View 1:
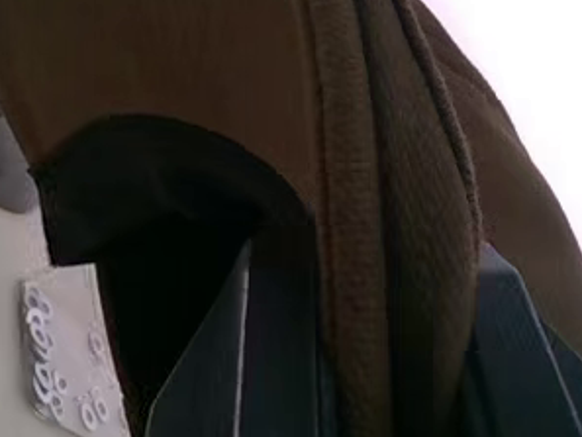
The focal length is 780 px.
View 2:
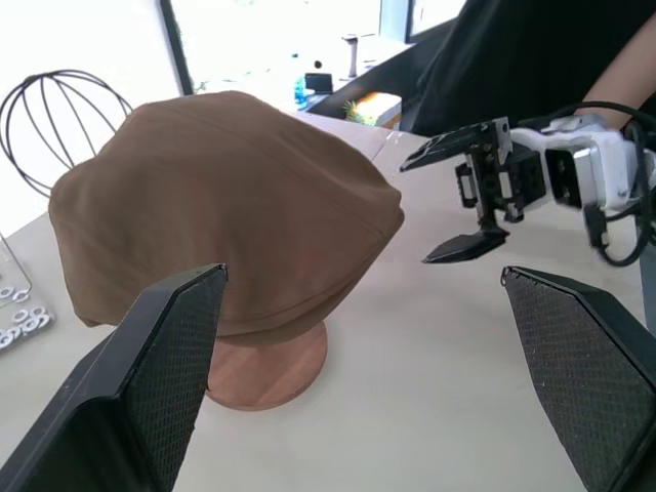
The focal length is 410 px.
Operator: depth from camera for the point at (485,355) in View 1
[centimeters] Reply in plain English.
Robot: Along the camera's viewing axis, the point at (485,355) in View 1 is 6.3 cm out.
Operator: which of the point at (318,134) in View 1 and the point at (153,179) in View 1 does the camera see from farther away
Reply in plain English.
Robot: Between the point at (318,134) in View 1 and the point at (153,179) in View 1, the object deeper in the scene is the point at (153,179) in View 1.
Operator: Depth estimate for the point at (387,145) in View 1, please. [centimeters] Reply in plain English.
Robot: Along the camera's viewing axis, the point at (387,145) in View 1 is 6.6 cm out.
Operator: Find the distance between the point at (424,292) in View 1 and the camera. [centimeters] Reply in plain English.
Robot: The estimated depth of the point at (424,292) in View 1 from the camera is 6.4 cm.
